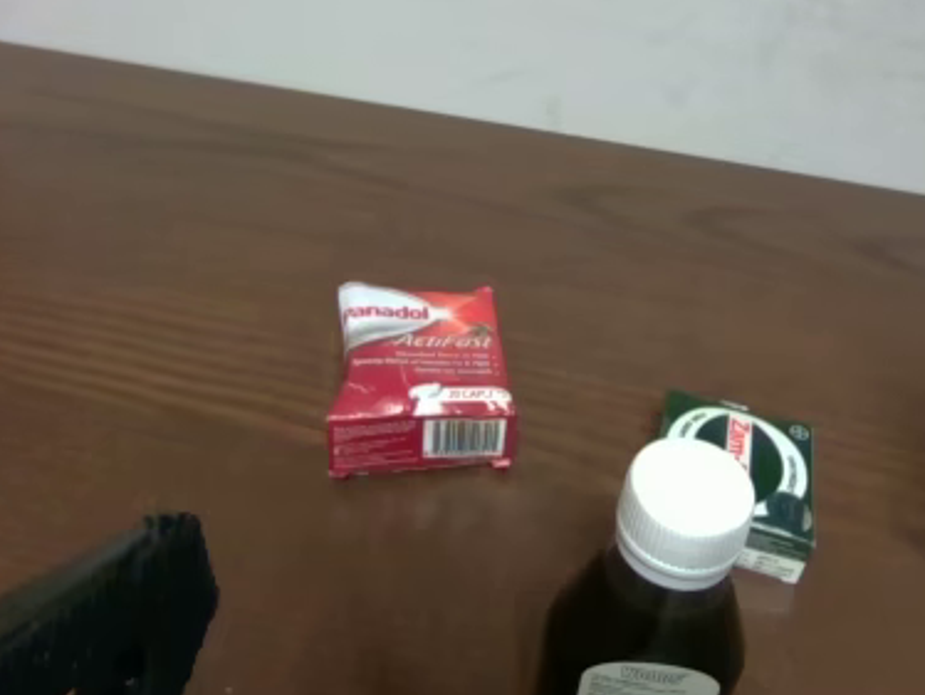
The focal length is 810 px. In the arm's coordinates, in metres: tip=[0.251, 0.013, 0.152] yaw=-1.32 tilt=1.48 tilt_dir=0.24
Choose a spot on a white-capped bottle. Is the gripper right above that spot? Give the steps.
White-capped bottle: at (678, 557)
Going straight down, the gripper lands: below the image
Error right in the image ≈ 0.034 m
Error up in the image ≈ 0.052 m
Image right, in the arm's axes = (cos(yaw), sin(yaw)) = (cos(-1.32), sin(-1.32)) = (0.248, -0.969)
Image up, in the arm's axes = (-sin(yaw), cos(yaw)) = (0.969, 0.248)
Move = error right * image right + error up * image up = 0.034 * (0.248, -0.969) + 0.052 * (0.969, 0.248) = (0.059, -0.020) m
Target = tip + move = (0.251, 0.013) + (0.059, -0.020) = (0.310, -0.007) m
Length of the move = sqrt(0.059^2 + (-0.020)^2) = 0.062 m
Lined up (within 0.02 m)? 0.062 >= 0.02, so no
